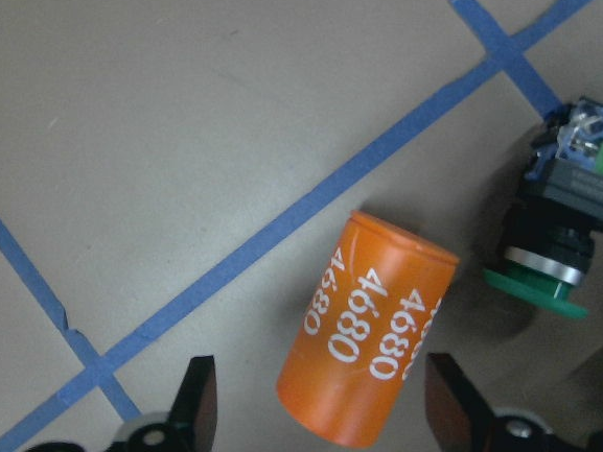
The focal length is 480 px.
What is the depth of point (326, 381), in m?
0.179
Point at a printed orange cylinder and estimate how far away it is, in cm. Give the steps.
Position in the image: (386, 280)
Edges: (308, 308), (414, 356)
Span in the image = √((414 − 308)² + (356 − 308)²) = 116 px
Physical span ≈ 4.3 cm
Distance = focal length × physical span ÷ span in the image = 480 × 4.3 ÷ 116 = 17.8 cm
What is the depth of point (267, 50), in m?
0.223
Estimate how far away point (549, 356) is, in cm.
21.1
